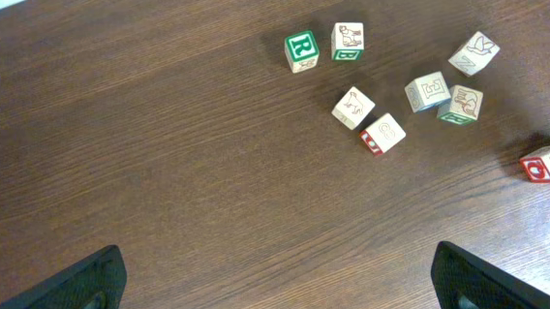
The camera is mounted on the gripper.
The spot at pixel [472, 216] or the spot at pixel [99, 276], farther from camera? spot at pixel [472, 216]
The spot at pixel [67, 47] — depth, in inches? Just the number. 14.7
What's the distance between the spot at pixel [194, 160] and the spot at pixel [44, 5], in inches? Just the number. 10.7
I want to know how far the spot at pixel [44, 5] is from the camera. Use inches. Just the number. 15.1
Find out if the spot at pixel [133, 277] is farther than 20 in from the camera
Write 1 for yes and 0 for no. 0
